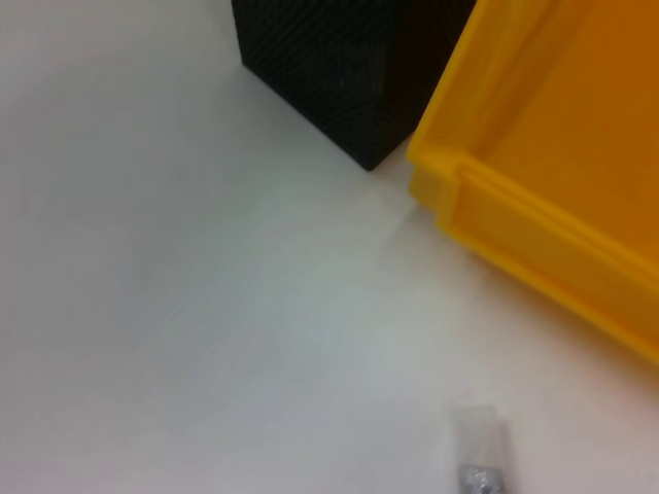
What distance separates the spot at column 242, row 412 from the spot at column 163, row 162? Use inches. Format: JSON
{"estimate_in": 3.9}
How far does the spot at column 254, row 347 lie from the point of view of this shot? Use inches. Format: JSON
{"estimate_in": 8.3}
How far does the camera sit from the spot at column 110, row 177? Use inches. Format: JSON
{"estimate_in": 9.2}
